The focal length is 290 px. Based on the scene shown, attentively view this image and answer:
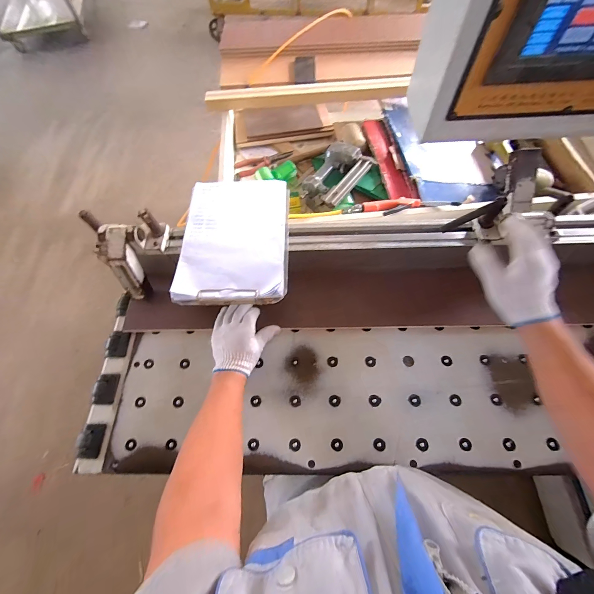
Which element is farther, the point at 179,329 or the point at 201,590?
the point at 179,329

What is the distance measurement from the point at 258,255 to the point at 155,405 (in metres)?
0.361

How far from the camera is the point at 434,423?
1.795ft

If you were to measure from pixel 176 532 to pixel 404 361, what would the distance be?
0.468 meters

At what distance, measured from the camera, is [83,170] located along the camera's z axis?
2.178 metres

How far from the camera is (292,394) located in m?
0.570

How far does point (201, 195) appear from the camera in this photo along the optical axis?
0.648 m

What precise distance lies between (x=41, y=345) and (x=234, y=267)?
176.1 centimetres

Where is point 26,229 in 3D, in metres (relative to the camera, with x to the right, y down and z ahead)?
(-1.880, -0.468, 2.001)

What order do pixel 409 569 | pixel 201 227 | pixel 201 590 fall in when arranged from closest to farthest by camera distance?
pixel 409 569
pixel 201 590
pixel 201 227

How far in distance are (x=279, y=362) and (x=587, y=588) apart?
46.6 centimetres

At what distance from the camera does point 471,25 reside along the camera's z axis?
13.03 inches

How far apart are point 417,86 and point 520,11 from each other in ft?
0.503

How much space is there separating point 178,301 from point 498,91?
59.6cm

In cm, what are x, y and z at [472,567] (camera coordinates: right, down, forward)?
(13.7, 21.1, 22.5)

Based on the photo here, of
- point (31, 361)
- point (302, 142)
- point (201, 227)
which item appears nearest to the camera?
point (201, 227)

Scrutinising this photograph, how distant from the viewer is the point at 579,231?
701 millimetres

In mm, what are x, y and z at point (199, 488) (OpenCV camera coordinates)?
(-120, 237, 355)

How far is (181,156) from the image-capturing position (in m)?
2.066

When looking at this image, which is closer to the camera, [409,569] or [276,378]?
[409,569]

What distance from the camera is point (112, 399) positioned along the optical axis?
22.81 inches

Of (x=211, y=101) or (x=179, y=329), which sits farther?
(x=211, y=101)

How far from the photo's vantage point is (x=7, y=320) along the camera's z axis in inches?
67.24
